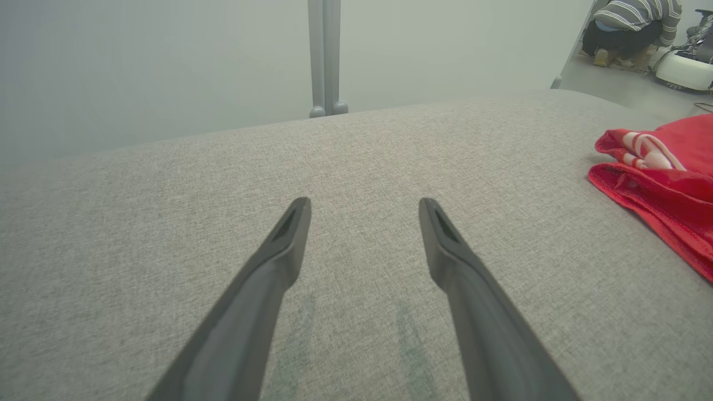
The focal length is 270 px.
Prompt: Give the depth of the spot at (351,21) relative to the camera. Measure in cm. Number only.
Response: 51.0

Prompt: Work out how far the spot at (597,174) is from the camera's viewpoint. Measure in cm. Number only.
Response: 23.7

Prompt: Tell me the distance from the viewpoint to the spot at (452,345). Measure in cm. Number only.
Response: 12.5

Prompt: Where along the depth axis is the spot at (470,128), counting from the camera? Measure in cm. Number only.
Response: 29.3

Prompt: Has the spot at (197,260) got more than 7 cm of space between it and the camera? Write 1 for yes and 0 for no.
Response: 1

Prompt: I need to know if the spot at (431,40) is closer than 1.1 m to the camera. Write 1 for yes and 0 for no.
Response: 1

